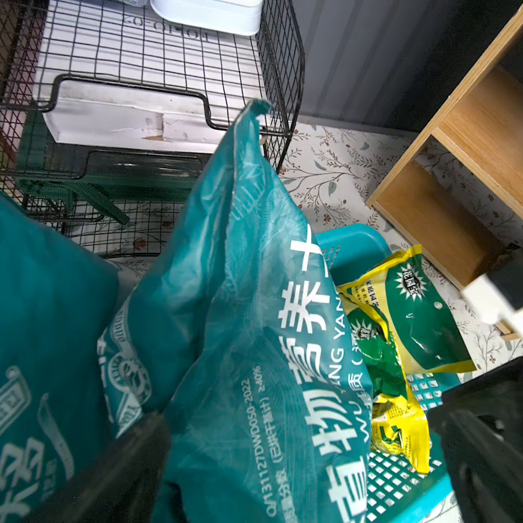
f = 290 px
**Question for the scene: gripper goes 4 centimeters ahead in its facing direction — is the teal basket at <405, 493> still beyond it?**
yes

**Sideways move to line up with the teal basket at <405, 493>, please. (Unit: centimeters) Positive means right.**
9.5

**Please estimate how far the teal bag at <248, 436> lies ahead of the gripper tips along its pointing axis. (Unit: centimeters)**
2.0

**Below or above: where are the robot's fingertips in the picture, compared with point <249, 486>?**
above

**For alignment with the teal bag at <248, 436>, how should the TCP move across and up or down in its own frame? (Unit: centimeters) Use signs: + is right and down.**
[-2.4, 3.5]

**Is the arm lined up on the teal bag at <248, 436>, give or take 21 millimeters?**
no

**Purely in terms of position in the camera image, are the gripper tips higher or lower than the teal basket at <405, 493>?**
higher

